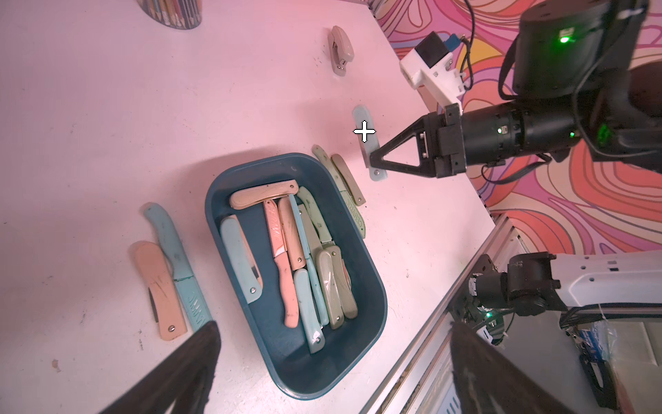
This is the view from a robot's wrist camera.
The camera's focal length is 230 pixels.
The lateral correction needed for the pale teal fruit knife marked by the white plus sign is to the right.
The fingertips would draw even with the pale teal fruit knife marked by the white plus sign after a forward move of 24.1 centimetres.
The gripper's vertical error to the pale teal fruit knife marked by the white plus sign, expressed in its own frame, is 3.1 centimetres up.
